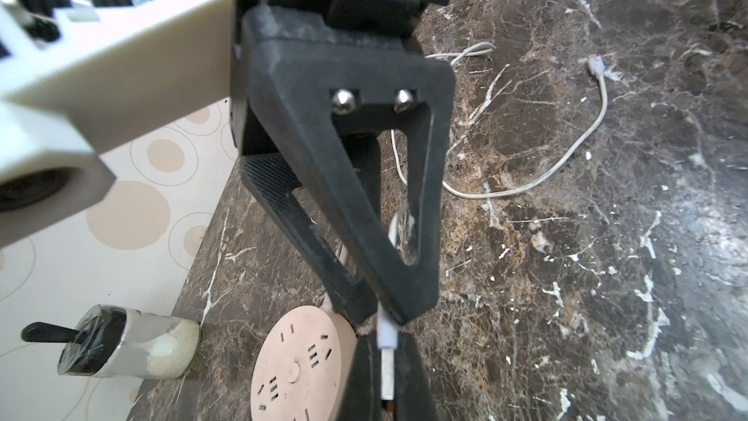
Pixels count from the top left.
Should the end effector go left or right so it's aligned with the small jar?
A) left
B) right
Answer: A
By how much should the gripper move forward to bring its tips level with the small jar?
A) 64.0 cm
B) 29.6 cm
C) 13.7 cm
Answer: C
